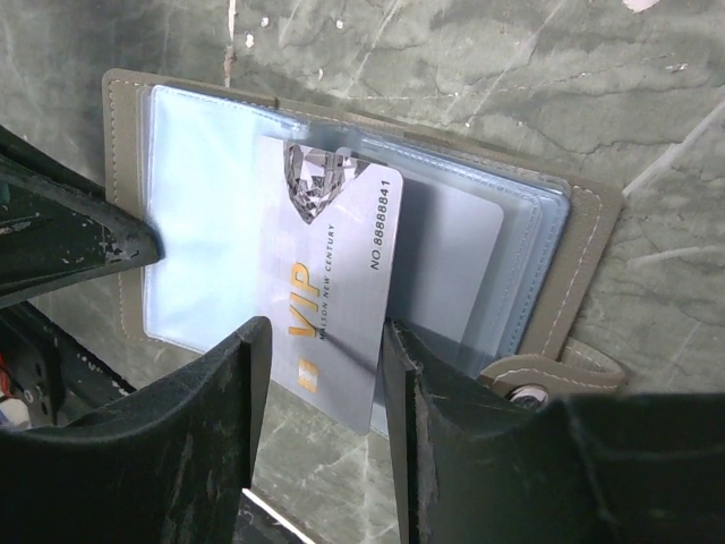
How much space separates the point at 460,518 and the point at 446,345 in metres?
0.080

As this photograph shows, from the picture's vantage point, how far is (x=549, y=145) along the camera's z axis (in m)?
0.122

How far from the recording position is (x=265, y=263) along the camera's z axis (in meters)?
0.159

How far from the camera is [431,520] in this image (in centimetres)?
7.3

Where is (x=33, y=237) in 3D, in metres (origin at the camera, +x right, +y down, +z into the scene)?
(-0.111, -0.012, 0.161)

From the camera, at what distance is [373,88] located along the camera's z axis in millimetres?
142

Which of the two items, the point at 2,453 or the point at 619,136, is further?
the point at 619,136

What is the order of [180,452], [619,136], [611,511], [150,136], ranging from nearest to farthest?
1. [611,511]
2. [180,452]
3. [619,136]
4. [150,136]

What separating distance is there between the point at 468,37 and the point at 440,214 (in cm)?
4.5

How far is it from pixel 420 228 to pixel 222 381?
6.5 cm

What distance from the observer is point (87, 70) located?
8.32 inches

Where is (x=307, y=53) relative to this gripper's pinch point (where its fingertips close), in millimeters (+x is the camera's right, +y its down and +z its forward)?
(-6, -85, 1)

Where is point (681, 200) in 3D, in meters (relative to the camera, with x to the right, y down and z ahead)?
(0.071, -0.016, 0.111)

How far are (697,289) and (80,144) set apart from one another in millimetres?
251

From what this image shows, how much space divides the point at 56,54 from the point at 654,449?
272 millimetres

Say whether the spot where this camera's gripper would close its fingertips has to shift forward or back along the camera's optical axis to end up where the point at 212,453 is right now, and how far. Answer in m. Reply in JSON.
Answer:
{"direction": "back", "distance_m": 0.063}

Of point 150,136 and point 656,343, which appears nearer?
point 656,343

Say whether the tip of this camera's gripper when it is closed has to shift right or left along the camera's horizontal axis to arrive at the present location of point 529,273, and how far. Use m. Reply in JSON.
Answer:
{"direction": "right", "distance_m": 0.053}

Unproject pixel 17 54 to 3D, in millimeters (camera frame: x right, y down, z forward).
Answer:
(-174, -109, 238)

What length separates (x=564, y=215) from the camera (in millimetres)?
117

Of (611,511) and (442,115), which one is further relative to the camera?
(442,115)

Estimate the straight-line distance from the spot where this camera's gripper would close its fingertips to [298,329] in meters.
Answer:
0.013

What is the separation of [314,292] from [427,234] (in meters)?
0.040

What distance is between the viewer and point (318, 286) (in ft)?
0.482

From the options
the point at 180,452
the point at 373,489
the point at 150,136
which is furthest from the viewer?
the point at 373,489

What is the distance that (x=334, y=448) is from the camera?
0.199 metres

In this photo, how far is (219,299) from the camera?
175 millimetres
